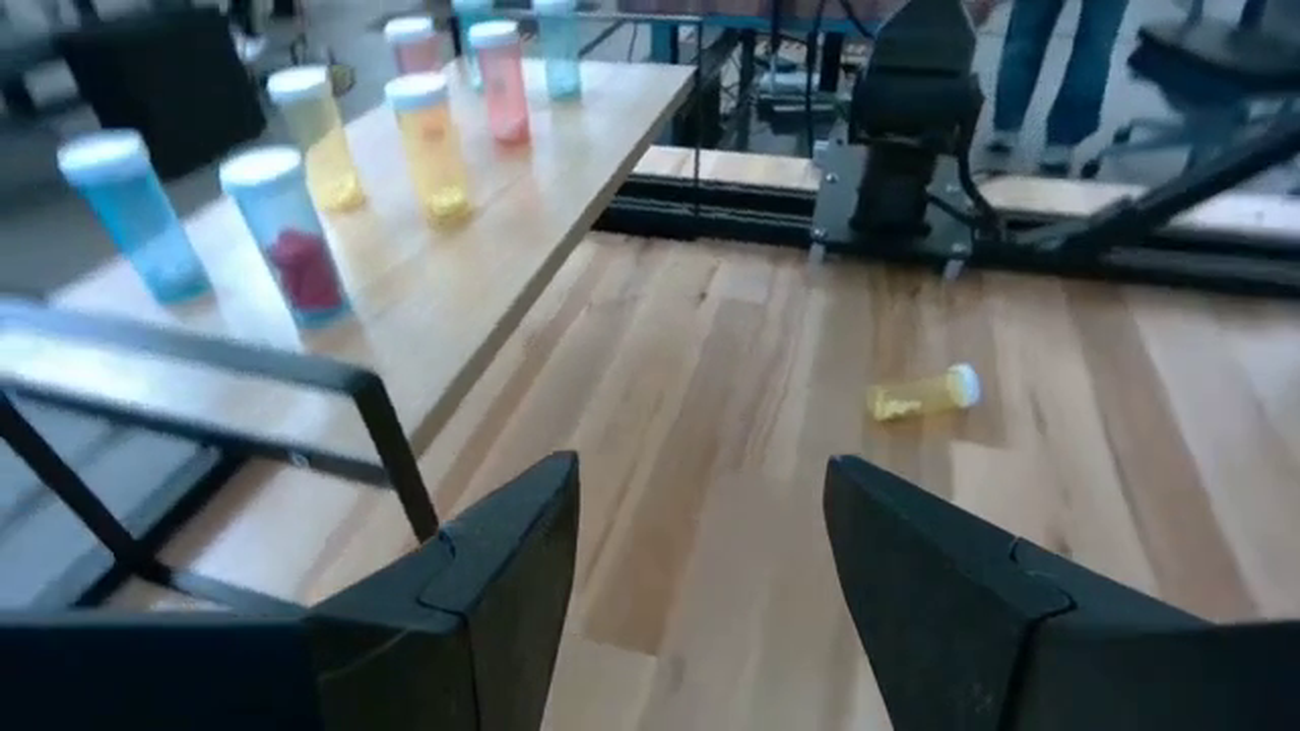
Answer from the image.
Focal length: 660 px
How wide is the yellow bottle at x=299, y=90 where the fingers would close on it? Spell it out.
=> one inch
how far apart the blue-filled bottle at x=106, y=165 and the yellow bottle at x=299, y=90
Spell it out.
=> three inches
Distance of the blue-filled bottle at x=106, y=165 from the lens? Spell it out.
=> nine inches
